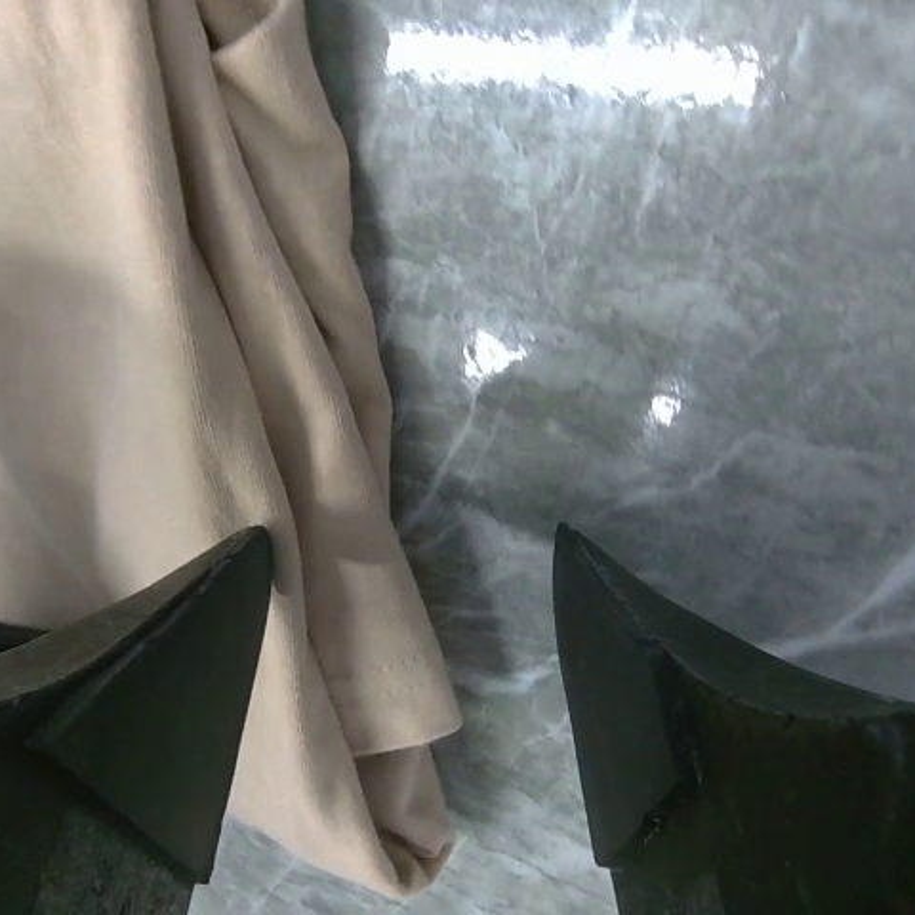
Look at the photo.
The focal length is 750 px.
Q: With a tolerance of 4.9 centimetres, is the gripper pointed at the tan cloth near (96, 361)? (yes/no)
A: no
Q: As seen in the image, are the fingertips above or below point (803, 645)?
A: In the image, the fingertips are above point (803, 645).
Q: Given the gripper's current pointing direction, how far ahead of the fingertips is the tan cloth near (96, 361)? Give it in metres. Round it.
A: The tan cloth near (96, 361) lies ahead of the gripper tips, along the gripper axis, by 0.04 metres.
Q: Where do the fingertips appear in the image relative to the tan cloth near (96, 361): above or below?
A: In the image, the fingertips are below the tan cloth near (96, 361).
